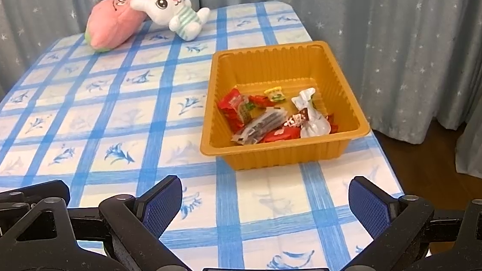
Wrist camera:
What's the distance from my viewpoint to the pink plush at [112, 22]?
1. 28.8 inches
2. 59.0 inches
1

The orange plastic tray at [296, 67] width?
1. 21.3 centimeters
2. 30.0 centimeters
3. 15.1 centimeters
1

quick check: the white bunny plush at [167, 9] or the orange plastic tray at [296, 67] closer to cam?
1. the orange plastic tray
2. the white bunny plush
1

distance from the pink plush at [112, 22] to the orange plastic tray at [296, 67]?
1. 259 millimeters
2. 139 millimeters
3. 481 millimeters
3

